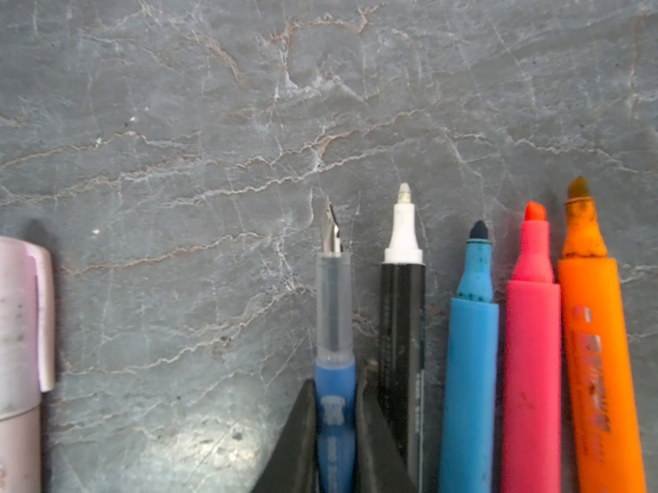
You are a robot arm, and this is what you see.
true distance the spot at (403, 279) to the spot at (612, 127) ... 10.1 cm.
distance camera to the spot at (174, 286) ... 10.7 cm.
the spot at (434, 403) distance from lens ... 10.0 cm.
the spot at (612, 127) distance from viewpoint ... 10.6 cm.
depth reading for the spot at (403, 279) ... 9.2 cm.
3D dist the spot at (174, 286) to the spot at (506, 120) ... 14.2 cm.
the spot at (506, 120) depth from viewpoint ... 10.8 cm.
